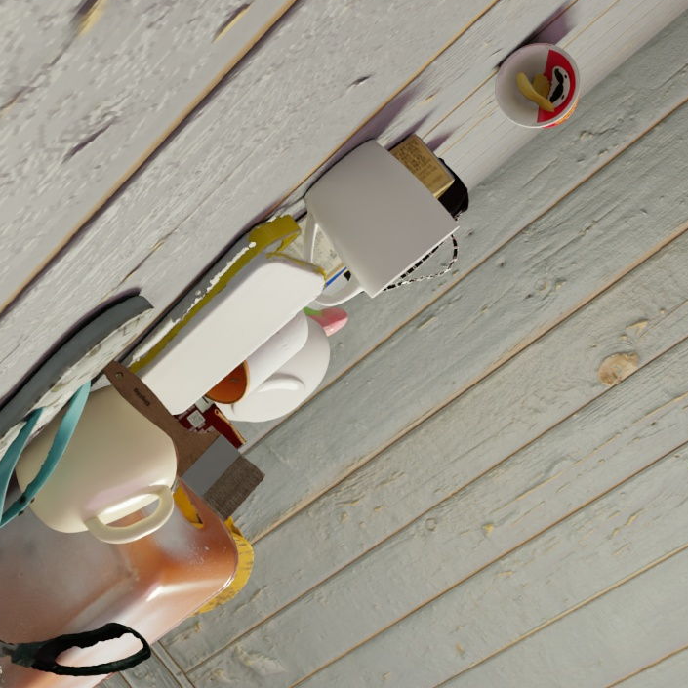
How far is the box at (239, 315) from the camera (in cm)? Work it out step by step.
Endpoints: (138, 377), (300, 230)
Actual size ≈ 16.6 cm
Apparent size = √((300 − 138)² + (377 − 230)²) = 219 px
Focal length ≈ 900 px
Distance from the camera = focal length × actual size ÷ apparent size = 900 × 16.6 ÷ 219 = 68.2 cm
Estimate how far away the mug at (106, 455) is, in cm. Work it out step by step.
Endpoints: (51, 422), (158, 529)
Actual size ≈ 11.3 cm
Apparent size = √((158 − 51)² + (529 − 422)²) = 151 px
Distance from the camera = focal length × actual size ÷ apparent size = 900 × 11.3 ÷ 151 = 67.4 cm
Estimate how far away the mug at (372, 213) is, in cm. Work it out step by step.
Endpoints: (315, 299), (439, 198)
Actual size ≈ 11.6 cm
Apparent size = √((439 − 315)² + (299 − 198)²) = 160 px
Distance from the camera = focal length × actual size ÷ apparent size = 900 × 11.6 ÷ 160 = 65.2 cm
